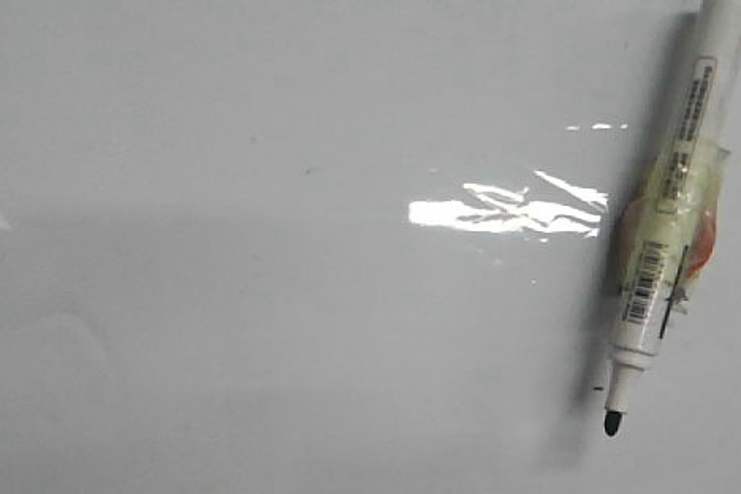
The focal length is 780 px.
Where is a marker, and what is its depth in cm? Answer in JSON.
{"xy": [667, 230], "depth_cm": 22.1}
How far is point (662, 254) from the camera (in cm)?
22.1
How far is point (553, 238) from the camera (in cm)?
24.0
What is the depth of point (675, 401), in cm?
25.3
